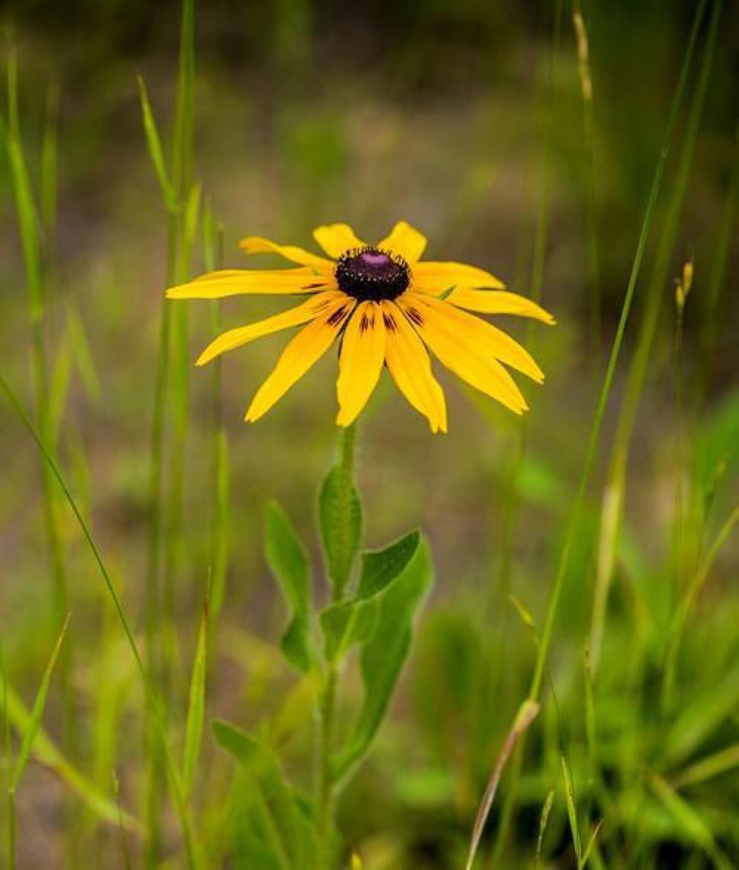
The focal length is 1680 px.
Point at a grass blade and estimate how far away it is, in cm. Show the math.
Position in the image: (197, 703)
Edge pixels: (186, 796), (207, 596)
Size in pixels = sqrt((207 - 186)^2 + (796 - 596)^2) = 201 px
True size: about 4.0 cm
Distance = focal length * true size / size in pixels = 1680 * 4.0 / 201 = 33.4 cm
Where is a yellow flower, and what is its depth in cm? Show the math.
Position in the image: (377, 321)
Edge pixels: (170, 288), (537, 365)
Size in pixels = sqrt((537 - 170)^2 + (365 - 288)^2) = 375 px
True size: about 7.6 cm
Distance = focal length * true size / size in pixels = 1680 * 7.6 / 375 = 34.0 cm
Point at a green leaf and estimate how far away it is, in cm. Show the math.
Position in the image: (386, 650)
Edge pixels: (342, 774), (424, 541)
Size in pixels = sqrt((424 - 342)^2 + (774 - 541)^2) = 247 px
True size: about 5.9 cm
Distance = focal length * true size / size in pixels = 1680 * 5.9 / 247 = 40.1 cm
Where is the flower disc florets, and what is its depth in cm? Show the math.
Position in the image: (373, 273)
Edge pixels: (334, 269), (410, 278)
Size in pixels = sqrt((410 - 334)^2 + (278 - 269)^2) = 77 px
True size: about 1.6 cm
Distance = focal length * true size / size in pixels = 1680 * 1.6 / 77 = 34.9 cm
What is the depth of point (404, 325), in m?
0.338
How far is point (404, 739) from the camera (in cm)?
51.4
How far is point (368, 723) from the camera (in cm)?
39.2
